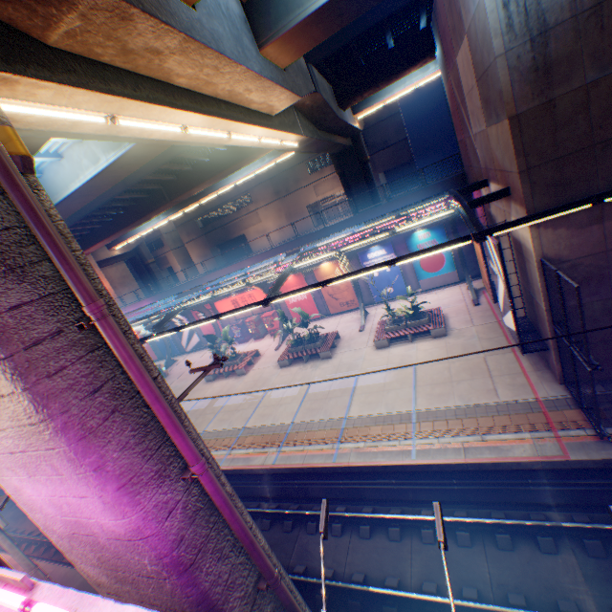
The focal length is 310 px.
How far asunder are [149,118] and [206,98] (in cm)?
223

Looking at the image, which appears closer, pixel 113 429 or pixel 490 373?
pixel 113 429

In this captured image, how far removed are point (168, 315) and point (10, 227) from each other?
13279mm

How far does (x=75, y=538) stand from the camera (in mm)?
4684

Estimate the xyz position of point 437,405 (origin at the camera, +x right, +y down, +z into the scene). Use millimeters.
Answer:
(5274, 4008, 12273)

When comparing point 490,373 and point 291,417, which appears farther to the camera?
point 291,417

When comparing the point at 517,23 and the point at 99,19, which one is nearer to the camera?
the point at 99,19

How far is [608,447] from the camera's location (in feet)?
27.8

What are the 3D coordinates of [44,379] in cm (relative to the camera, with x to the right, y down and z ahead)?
(-284, 79, 332)

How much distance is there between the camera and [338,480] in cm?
1176

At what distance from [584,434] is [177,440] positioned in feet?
36.9

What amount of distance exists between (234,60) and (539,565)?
15.1 metres

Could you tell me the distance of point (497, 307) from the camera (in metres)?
17.1

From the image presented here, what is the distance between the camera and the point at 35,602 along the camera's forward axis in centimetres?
272

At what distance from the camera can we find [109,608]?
9.88 feet

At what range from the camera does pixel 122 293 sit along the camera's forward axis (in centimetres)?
4050

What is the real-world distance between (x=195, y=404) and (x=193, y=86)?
18823 mm

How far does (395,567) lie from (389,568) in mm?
172

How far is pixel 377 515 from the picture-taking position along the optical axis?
10172 millimetres

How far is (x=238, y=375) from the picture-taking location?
22781mm

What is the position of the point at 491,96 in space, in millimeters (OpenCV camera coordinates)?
(5584, -6334, 9234)

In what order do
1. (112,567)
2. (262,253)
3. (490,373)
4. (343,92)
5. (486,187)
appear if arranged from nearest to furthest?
1. (112,567)
2. (490,373)
3. (486,187)
4. (343,92)
5. (262,253)

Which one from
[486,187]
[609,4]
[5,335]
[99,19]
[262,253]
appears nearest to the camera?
[5,335]
